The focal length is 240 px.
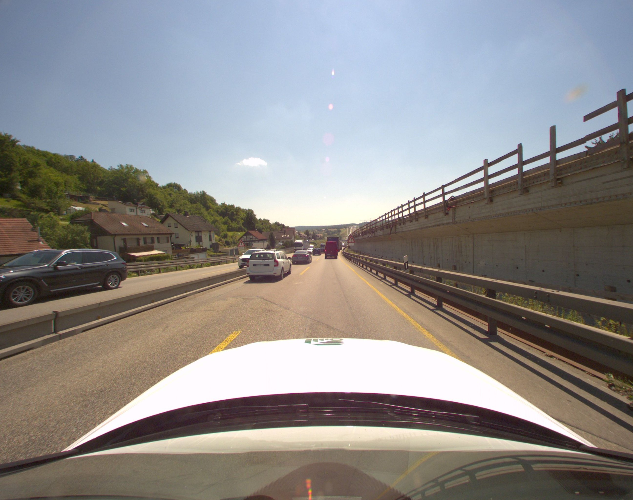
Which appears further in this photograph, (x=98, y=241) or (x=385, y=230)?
(x=98, y=241)

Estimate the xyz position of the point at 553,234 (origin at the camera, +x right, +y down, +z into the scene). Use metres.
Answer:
(7.93, -0.47, 8.09)

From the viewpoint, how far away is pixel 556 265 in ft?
26.4

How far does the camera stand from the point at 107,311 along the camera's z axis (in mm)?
5132

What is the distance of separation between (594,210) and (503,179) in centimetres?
292

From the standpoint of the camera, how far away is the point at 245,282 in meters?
11.3

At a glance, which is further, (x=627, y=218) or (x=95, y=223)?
(x=95, y=223)

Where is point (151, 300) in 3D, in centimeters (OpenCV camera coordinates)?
(-455, 139, 636)

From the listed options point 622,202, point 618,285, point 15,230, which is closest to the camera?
point 622,202

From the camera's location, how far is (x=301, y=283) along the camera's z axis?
10.7 meters

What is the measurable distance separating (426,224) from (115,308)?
51.7 feet

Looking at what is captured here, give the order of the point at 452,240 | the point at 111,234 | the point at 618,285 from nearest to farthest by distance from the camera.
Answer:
1. the point at 618,285
2. the point at 452,240
3. the point at 111,234

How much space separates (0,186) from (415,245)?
92292mm

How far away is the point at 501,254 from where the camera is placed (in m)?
10.5

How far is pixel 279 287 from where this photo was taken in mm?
9528

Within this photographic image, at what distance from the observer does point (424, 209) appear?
1532 cm

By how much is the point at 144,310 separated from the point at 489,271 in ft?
44.7

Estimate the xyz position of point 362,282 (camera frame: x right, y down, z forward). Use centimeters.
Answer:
(187, 150, 1062)

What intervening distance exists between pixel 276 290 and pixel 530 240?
979cm

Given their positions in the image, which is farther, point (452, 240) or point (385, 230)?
point (385, 230)

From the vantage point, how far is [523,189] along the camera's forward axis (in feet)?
26.1

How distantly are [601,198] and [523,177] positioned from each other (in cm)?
245

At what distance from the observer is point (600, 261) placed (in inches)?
266
